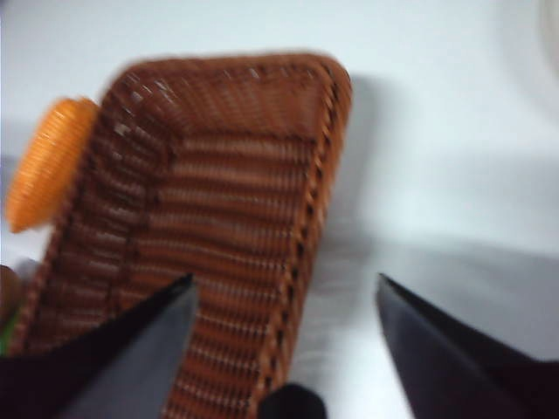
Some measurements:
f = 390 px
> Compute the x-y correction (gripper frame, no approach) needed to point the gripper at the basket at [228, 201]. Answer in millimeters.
left 44 millimeters, down 31 millimeters
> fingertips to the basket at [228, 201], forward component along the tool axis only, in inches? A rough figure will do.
approx. 7 inches
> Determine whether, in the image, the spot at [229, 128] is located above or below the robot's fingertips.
above
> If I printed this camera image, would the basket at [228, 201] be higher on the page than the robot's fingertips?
yes
